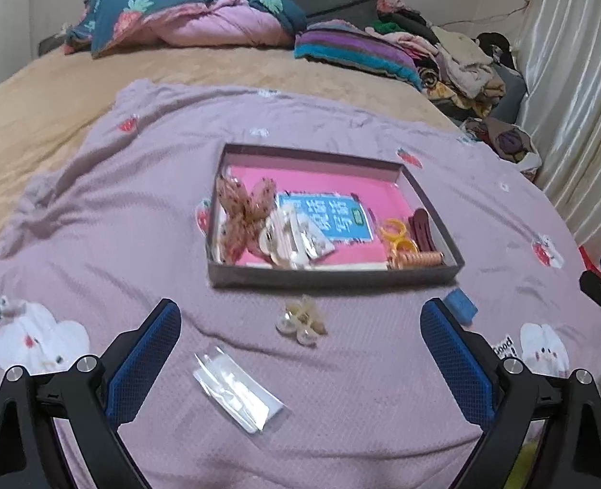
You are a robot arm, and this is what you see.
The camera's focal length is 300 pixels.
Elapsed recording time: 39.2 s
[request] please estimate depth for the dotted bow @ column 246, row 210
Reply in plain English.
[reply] Close to 12.9 inches.
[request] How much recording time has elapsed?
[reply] The elapsed recording time is 39.2 s.
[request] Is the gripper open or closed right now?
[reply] The gripper is open, with its two fingers spread wide apart.
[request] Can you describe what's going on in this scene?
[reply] A shallow box with a pink inside sits on a bed covered with a lilac sheet, holding bows, hair accessories and a blue card. A few small items lie on the sheet around it, including a clear plastic packet. Behind it are pillows and a heap of clothes, with a pale curtain on the right.
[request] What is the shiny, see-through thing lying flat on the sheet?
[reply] It looks like a clear plastic packet.
